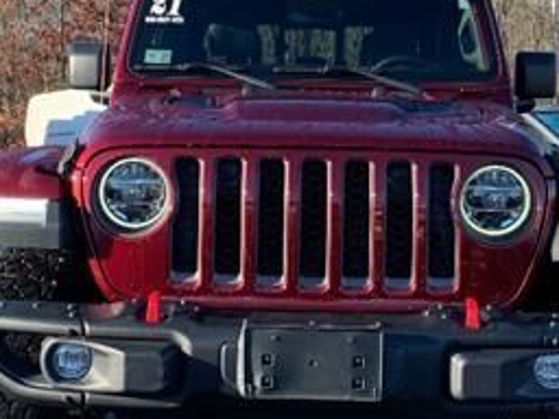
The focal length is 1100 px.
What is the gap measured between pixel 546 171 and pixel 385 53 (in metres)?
1.49

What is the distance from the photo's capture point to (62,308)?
3.06m

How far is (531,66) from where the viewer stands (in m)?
4.61

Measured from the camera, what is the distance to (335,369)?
2.90 metres

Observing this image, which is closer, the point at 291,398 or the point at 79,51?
the point at 291,398

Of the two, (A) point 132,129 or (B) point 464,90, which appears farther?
(B) point 464,90

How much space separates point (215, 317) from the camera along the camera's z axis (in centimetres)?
303

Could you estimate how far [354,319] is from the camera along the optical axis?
9.85ft

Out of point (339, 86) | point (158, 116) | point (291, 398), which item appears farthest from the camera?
point (339, 86)

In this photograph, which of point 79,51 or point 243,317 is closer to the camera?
point 243,317

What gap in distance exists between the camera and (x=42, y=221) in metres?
3.20

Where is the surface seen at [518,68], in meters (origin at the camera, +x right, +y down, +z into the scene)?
(1.03, -0.61, 4.68)

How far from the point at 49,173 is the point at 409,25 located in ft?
6.47

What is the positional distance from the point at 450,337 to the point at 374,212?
1.43 feet

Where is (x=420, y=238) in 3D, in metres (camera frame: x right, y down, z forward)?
(0.41, 0.08, 3.16)

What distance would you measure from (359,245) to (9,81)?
27.4 meters

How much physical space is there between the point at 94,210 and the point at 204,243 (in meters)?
0.35

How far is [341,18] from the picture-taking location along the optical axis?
182 inches

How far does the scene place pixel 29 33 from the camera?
2903cm

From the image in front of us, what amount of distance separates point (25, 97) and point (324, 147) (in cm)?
2713

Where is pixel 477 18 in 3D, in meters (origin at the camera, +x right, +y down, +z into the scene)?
(0.85, -0.82, 4.67)

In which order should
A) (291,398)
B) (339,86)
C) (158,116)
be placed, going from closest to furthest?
(291,398) → (158,116) → (339,86)

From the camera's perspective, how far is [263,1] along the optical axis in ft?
15.2
